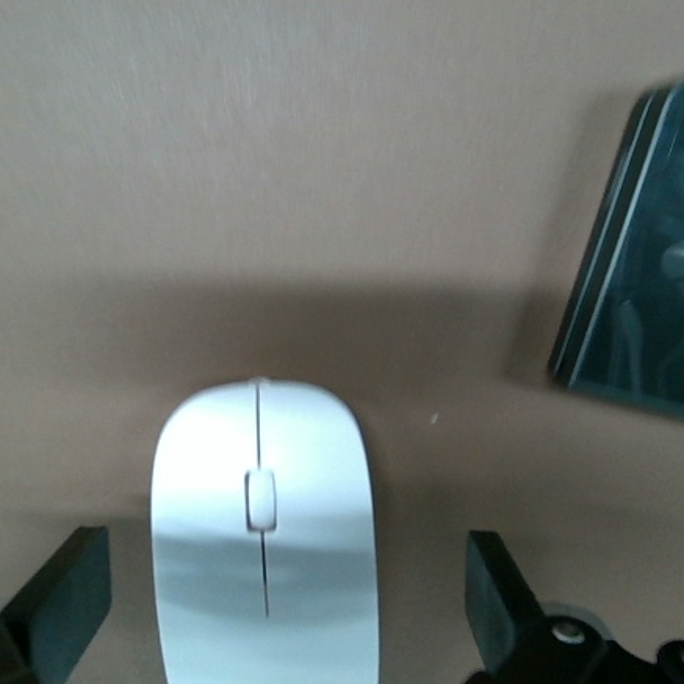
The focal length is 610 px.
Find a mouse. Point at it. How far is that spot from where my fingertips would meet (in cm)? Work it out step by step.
Where the fingertips would meet: pixel (289, 544), depth ~ 16.4 cm
Mouse: pixel (265, 567), depth ~ 15.8 cm
Ahead = object depth - fingertip depth = 15.8 - 16.4 = -0.6 cm
Right of the fingertips ~ -0.6 cm
Down from the fingertips ~ 0.4 cm
Total distance = sqrt(ahead**2 + right**2 + down**2) = sqrt((-0.6)**2 + (-0.6)**2 + 0.4**2) = 0.9 cm
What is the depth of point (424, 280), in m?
0.17
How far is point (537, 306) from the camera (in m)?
0.17
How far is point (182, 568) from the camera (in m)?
0.16
